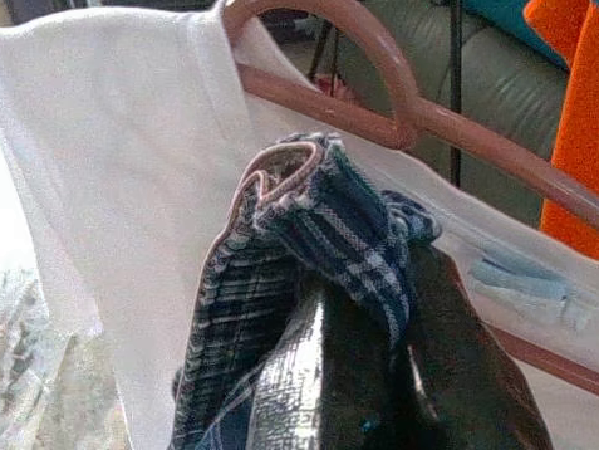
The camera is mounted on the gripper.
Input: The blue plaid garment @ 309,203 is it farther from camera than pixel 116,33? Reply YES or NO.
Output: NO
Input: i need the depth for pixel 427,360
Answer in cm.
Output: approximately 6.1 cm
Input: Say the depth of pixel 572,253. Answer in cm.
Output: approximately 15.3 cm
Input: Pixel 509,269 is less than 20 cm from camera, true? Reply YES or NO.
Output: YES
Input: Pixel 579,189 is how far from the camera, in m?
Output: approximately 0.136 m
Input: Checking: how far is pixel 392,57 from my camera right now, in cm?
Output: approximately 14.2 cm
